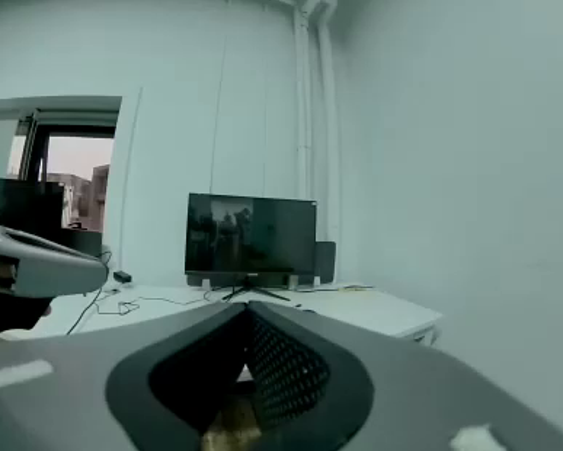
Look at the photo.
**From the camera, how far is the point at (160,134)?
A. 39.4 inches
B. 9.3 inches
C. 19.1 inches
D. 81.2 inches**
A

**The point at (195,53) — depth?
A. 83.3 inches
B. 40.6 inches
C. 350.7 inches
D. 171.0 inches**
B

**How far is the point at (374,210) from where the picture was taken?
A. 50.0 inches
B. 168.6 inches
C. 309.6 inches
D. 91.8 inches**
A

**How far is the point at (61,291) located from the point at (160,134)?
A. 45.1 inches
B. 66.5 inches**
A

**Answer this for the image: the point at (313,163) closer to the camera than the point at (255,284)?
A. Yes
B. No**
B

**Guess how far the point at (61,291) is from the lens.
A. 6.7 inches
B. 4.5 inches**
B

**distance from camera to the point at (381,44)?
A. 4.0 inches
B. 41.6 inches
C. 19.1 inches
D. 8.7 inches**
B

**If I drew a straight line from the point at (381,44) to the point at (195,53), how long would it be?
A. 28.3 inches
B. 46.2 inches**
B

